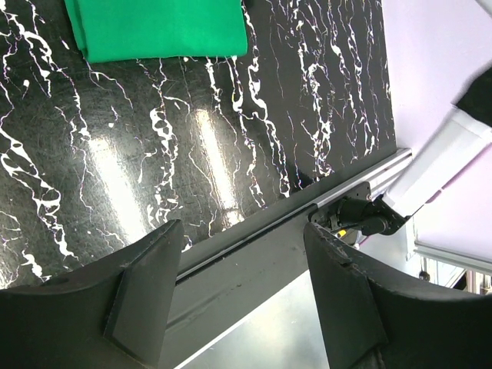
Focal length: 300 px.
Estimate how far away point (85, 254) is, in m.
0.36
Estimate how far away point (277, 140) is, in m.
0.52
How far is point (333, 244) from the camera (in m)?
0.11
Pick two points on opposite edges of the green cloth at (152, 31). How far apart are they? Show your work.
Real span ≈ 22.0 cm
Edges: (74, 31), (245, 31)
Span in the image = 245 − 74 = 171 px
